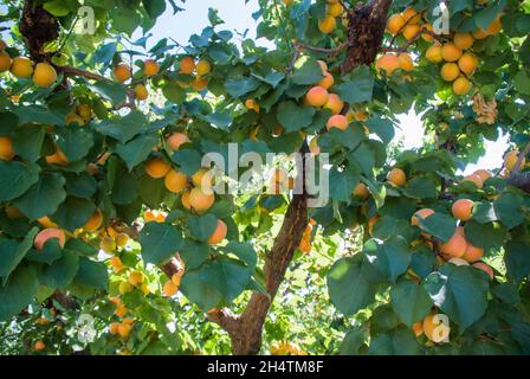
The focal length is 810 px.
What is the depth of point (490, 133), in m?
2.310
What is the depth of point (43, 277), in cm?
106.9
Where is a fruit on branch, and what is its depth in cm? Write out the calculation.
Position in the image: (49, 236)
Endpoints: (33, 241), (64, 233)
Size in pixels = sqrt((64 - 33)^2 + (241 - 233)^2) = 32 px
Real size: about 4.4 cm
Depth = focal length * real size / size in pixels = 810 * 4.4 / 32 = 111.4 cm
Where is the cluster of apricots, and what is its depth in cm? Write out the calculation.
Position in the image: (306, 237)
Endpoints: (303, 252), (311, 218)
Size in pixels = sqrt((311 - 303)^2 + (252 - 218)^2) = 35 px
Real size: about 8.0 cm
Depth = focal length * real size / size in pixels = 810 * 8.0 / 35 = 185.1 cm
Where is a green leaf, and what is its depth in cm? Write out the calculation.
Position in the image: (459, 293)
Endpoints: (435, 271), (483, 313)
Size in pixels = sqrt((483 - 435)^2 + (313 - 271)^2) = 64 px
Real size: about 8.5 cm
Depth = focal length * real size / size in pixels = 810 * 8.5 / 64 = 107.6 cm
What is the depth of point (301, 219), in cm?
172.4
